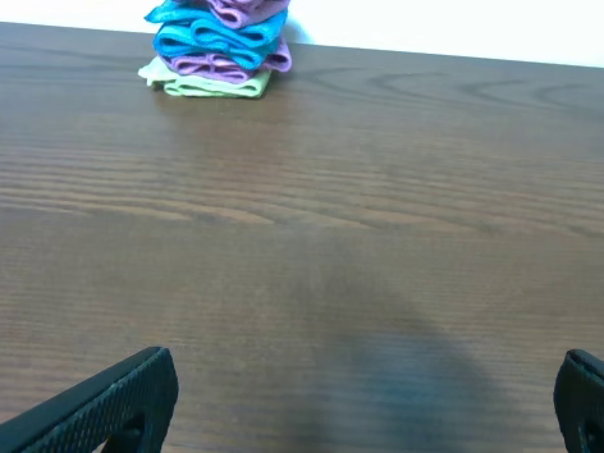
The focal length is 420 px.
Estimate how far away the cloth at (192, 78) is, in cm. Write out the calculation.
Real span ≈ 13.9 cm
Edges: (138, 73), (265, 87)
Apparent span = sqrt((265 - 138)^2 + (87 - 73)^2) = 128 px
Distance = focal length * real span / apparent span = 420 * 13.9 / 128 = 45.6 cm
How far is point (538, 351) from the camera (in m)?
0.259
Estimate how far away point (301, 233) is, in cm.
31.5
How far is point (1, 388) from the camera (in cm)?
21.6
